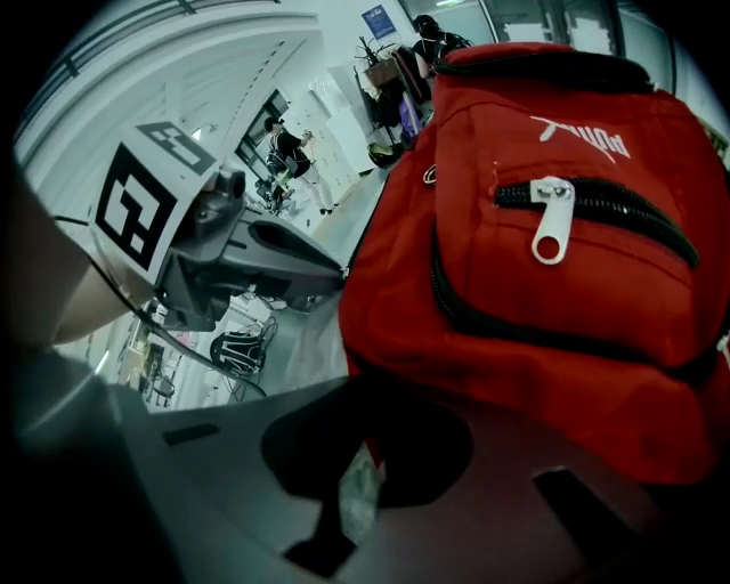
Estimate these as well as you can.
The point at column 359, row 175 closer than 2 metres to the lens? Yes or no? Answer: No
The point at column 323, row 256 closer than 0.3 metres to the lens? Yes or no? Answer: Yes
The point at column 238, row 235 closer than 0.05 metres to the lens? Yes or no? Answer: No
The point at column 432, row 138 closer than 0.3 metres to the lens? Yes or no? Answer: Yes
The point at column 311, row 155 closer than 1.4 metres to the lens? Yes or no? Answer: No
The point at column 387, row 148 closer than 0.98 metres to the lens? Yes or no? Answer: No
